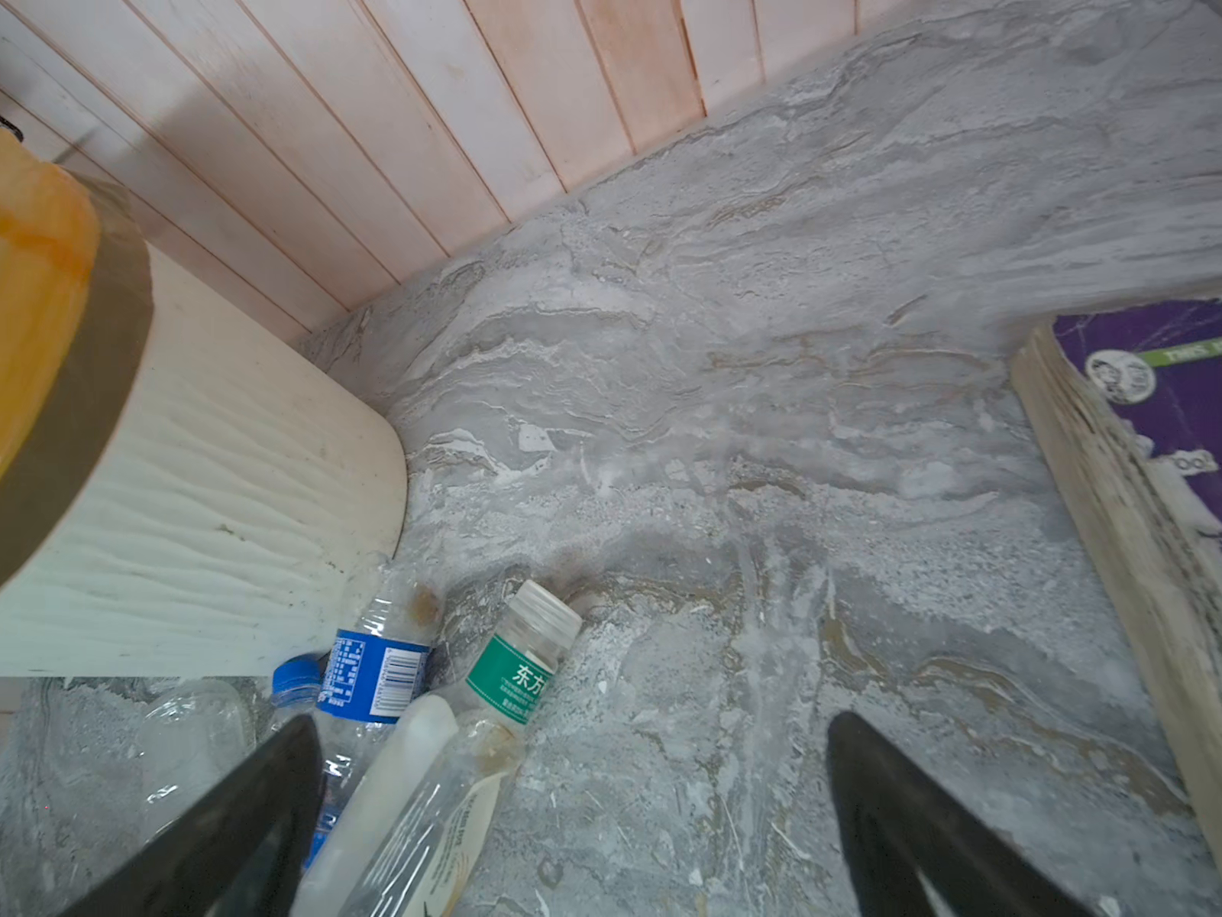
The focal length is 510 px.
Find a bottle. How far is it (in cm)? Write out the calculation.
Position in the image: (533, 647)
Endpoints: (393, 737), (497, 798)
Apparent size = √((497 - 393)² + (798 - 737)²) = 121 px
True size ≈ 6.0 cm
Depth = focal length · true size / apparent size = 510 · 6.0 / 121 = 25.3 cm
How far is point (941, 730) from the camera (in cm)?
20.9
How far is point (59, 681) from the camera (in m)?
0.55
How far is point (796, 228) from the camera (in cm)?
33.3
